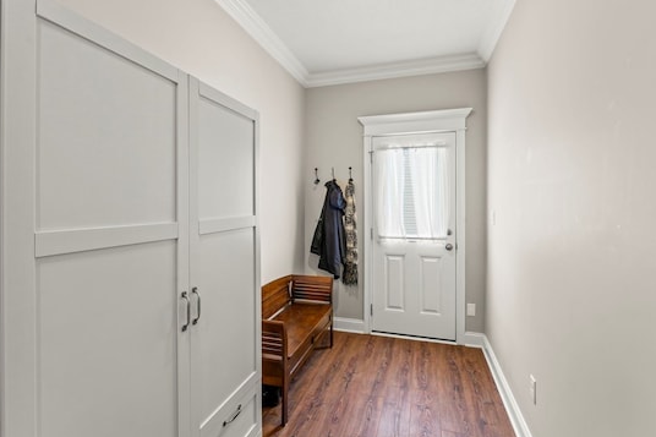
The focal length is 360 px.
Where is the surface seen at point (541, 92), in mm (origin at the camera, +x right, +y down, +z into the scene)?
(1039, -617, 1762)

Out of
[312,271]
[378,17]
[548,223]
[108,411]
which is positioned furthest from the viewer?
[312,271]

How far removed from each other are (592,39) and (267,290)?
2477mm

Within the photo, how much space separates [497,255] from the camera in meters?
2.88

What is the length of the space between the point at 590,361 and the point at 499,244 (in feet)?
5.07

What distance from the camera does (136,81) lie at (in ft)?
3.11

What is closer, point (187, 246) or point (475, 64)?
point (187, 246)

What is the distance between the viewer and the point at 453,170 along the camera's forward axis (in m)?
3.47

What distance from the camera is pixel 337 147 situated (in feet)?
12.4

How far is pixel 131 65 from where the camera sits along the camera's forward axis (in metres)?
0.93

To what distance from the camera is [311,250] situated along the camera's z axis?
3762 millimetres

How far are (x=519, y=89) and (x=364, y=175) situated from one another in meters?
1.75

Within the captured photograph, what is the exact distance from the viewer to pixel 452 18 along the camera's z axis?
2663 millimetres

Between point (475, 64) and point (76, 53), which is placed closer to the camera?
point (76, 53)

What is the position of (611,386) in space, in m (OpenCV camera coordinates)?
(0.88, 0.52, 1.18)

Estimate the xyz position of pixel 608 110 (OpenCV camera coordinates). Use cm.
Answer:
(88, -34, 114)

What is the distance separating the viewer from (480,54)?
322 centimetres

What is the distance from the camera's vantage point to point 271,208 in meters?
3.12

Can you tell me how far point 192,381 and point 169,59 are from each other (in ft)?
5.03

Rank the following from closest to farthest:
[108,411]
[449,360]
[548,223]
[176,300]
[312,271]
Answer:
[108,411] → [176,300] → [548,223] → [449,360] → [312,271]

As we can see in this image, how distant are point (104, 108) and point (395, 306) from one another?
3.29m

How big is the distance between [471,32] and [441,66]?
543mm

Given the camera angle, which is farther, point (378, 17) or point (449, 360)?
point (449, 360)
